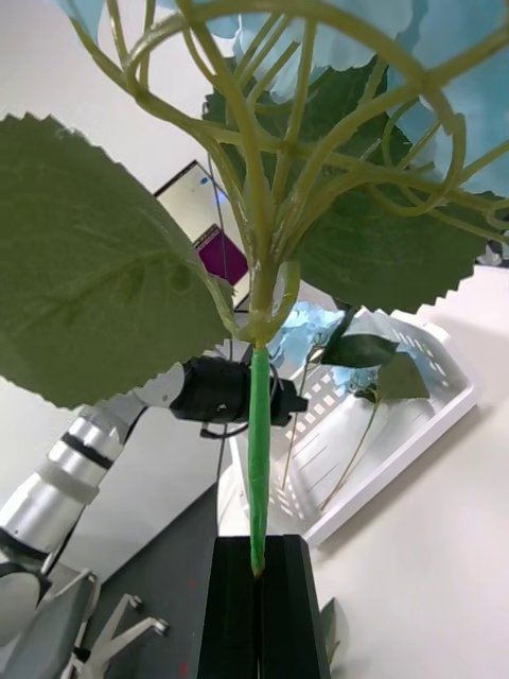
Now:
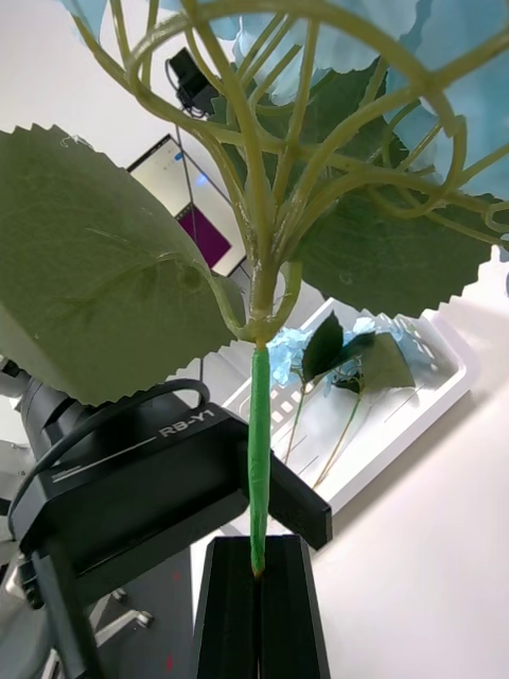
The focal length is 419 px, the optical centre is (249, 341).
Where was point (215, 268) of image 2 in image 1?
[236, 286]
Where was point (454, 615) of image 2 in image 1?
[460, 597]
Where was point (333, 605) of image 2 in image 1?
[353, 592]
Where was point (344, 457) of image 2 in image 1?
[362, 463]
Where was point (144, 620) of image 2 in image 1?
[161, 627]
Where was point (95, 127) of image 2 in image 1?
[127, 153]
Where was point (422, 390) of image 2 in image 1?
[435, 404]
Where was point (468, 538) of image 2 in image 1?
[473, 532]
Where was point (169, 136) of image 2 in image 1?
[195, 162]
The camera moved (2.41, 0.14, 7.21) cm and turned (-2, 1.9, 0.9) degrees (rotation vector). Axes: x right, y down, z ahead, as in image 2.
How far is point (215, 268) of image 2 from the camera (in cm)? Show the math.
Match in image 1: (236, 286)
Lens distortion: small
With the camera's turn undone = (236, 286) rotated by (2, -1.9, -0.9) degrees = (221, 271)
Shift in x = 221 - 215 = 6 px, too small to triangulate
Depth ≈ 193.1 cm
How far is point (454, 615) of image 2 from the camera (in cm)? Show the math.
Match in image 1: (460, 597)
Lens distortion: too large to triangulate
Depth ≈ 35.0 cm
